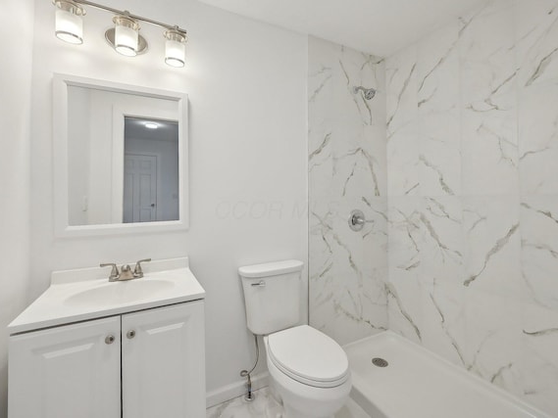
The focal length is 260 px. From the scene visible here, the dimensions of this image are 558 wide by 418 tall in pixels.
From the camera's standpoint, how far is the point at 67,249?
1239 millimetres

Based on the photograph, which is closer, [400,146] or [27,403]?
[27,403]

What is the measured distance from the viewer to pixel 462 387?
1588mm

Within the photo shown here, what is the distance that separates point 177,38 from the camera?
134cm

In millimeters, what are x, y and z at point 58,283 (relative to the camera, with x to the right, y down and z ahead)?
(-1040, 351, 1206)

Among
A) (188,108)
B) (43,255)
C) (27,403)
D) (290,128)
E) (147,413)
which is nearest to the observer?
(27,403)

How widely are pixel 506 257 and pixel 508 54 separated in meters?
1.14

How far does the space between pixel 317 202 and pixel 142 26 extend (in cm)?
145

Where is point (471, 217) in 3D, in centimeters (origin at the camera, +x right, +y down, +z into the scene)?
(120, 6, 162)

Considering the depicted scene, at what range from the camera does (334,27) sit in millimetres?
1771

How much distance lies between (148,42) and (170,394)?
1706 mm

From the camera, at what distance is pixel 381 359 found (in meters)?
1.89

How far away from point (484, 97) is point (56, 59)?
231 cm

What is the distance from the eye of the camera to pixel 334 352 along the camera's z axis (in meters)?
1.30

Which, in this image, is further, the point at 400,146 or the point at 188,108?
the point at 400,146

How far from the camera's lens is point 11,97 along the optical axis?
3.33ft

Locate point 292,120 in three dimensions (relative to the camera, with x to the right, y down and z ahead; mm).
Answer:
(94, -610, 1788)

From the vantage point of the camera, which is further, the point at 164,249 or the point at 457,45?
the point at 457,45

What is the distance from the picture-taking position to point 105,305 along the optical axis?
1068 millimetres

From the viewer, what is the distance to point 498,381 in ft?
4.90

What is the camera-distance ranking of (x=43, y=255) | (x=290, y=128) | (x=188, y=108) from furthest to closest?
(x=290, y=128), (x=188, y=108), (x=43, y=255)

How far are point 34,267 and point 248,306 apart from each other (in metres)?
1.07

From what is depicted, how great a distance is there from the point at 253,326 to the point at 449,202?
150 cm
